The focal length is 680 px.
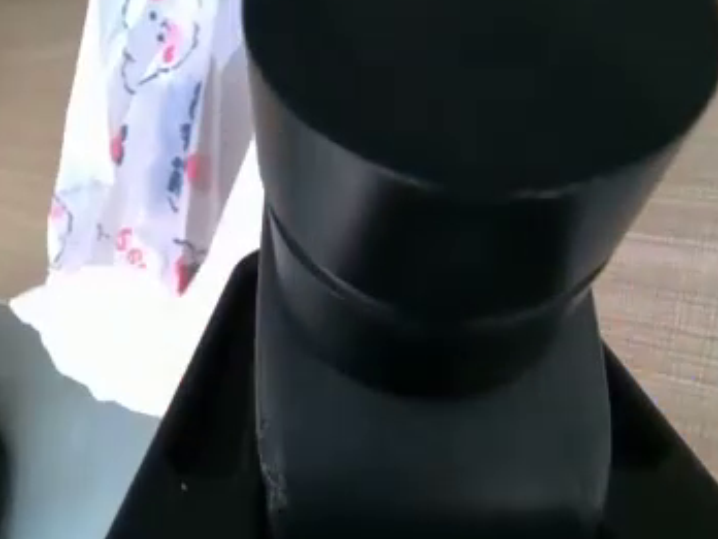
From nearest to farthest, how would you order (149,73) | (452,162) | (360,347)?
1. (452,162)
2. (360,347)
3. (149,73)

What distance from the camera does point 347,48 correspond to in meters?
0.05

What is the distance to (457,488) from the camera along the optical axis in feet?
0.23

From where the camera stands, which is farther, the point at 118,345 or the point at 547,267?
the point at 118,345

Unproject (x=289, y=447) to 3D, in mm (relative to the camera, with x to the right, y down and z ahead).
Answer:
(-7, 19, 71)

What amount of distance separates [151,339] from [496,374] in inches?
13.73

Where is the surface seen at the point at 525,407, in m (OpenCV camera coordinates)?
(0.018, 0.015, 0.074)

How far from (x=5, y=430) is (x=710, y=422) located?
2.15 metres

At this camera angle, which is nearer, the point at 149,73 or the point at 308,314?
the point at 308,314

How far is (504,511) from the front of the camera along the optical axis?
0.233ft

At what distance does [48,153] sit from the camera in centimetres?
66.9

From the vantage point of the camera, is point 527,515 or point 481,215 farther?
point 527,515

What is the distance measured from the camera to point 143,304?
40.4 cm

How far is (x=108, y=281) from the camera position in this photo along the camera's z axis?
39.9 centimetres

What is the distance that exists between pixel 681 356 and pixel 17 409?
207.9 centimetres

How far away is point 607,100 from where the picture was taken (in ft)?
0.16

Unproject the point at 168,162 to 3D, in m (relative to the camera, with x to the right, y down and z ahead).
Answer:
(-0.141, -0.079, 0.497)

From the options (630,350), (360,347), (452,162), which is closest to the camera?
(452,162)

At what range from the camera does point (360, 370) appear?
0.07 metres

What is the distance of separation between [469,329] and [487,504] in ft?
0.07

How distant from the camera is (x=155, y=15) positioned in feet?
1.58

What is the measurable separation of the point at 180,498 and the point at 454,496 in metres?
0.03

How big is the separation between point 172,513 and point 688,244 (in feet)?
1.07
